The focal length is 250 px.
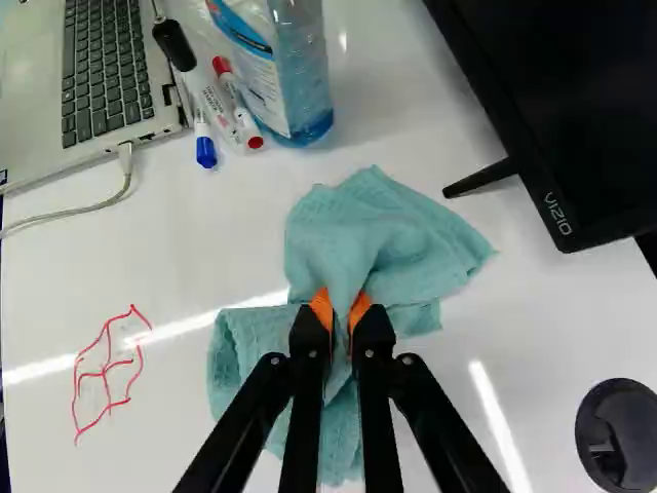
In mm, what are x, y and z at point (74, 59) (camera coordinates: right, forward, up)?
(-315, 274, 236)

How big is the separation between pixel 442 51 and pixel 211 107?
0.27 meters

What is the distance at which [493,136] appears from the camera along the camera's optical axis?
0.25m

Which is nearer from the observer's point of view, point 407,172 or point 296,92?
point 296,92

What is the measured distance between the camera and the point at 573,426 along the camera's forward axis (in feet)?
0.62

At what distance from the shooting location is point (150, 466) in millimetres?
189

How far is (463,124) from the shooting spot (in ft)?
0.84

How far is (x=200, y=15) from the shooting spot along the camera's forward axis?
29.4 centimetres

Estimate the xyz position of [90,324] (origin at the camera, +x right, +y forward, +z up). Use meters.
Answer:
(-0.224, 0.217, -0.061)

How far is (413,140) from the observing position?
0.25m

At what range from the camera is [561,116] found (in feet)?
0.51

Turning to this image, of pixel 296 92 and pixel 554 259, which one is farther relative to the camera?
pixel 554 259

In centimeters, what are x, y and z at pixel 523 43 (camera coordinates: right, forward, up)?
(12.8, 16.4, 14.8)

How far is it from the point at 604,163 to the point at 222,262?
0.931ft

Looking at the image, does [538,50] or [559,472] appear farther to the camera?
[559,472]

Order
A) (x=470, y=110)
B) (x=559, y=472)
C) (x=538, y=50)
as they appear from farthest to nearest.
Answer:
(x=470, y=110), (x=559, y=472), (x=538, y=50)

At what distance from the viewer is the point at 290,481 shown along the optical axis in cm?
7.7

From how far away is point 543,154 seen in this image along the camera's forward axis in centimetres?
17.4

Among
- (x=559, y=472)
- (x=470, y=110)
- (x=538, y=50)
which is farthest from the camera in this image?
(x=470, y=110)

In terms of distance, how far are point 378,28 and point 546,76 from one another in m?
0.23

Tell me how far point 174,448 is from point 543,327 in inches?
12.63

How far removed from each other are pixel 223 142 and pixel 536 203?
0.29 m

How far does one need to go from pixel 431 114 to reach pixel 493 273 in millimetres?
177
